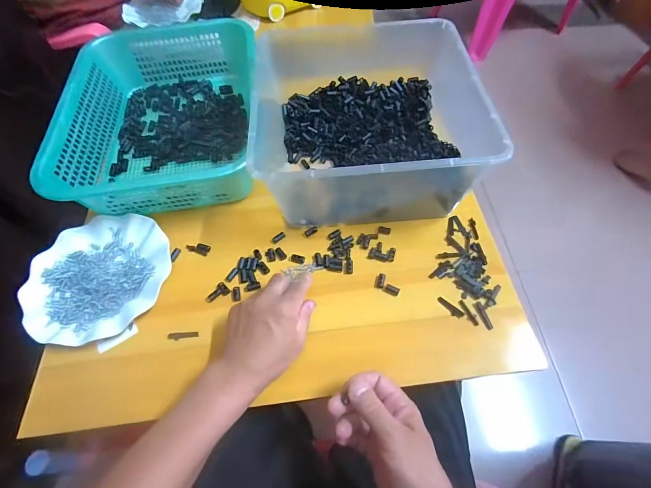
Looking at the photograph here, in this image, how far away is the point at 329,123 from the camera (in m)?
0.57

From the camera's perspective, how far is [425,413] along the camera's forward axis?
453mm

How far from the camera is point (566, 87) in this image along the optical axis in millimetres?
1424

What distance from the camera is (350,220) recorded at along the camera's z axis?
50.1cm

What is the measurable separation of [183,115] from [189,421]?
523 mm

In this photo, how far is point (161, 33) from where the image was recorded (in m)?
0.64

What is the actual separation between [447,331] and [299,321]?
0.18m

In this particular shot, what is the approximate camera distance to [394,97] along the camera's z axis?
0.56 meters

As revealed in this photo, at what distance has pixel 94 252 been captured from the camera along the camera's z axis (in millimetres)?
490

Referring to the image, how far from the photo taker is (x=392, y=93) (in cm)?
56.1

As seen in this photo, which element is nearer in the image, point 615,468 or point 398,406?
point 398,406

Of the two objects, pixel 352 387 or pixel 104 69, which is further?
pixel 104 69

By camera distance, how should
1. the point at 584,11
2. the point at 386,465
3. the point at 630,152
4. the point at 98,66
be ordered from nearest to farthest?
the point at 386,465, the point at 98,66, the point at 630,152, the point at 584,11

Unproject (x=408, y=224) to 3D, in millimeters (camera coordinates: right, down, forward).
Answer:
(122, -29, 496)

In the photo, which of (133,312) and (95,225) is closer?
(133,312)

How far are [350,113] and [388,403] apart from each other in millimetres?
439

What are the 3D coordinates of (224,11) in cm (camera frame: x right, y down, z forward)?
(-23.7, -55.3, 80.5)

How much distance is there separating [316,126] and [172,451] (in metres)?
0.48

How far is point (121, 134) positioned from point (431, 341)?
615 millimetres

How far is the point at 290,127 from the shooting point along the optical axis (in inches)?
22.72

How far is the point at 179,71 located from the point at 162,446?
65.1 centimetres

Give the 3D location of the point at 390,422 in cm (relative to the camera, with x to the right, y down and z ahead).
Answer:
(5.8, 15.8, 30.4)

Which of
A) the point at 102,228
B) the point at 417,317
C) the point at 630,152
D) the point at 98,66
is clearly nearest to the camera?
the point at 417,317
